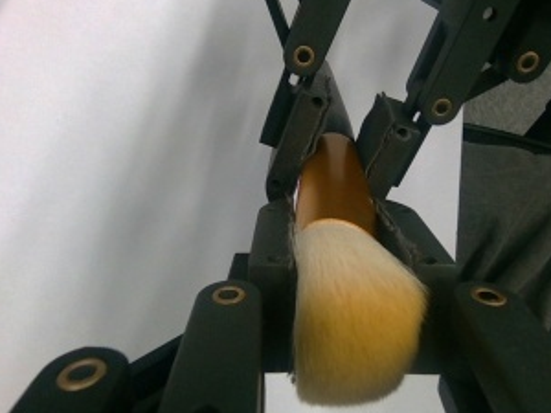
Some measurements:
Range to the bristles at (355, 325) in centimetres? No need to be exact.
Approximately 7 cm.

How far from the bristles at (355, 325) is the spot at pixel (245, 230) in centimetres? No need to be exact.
Approximately 14 cm.

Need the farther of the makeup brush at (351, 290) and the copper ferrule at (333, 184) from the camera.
The copper ferrule.

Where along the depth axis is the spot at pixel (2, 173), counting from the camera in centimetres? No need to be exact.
Approximately 20 cm.

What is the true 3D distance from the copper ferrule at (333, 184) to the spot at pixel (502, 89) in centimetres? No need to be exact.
Approximately 120 cm.

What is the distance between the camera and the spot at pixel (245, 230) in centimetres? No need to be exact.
Approximately 20 cm.

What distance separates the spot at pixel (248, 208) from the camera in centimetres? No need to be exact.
Approximately 20 cm.

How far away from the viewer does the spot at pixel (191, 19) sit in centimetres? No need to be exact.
Approximately 23 cm.

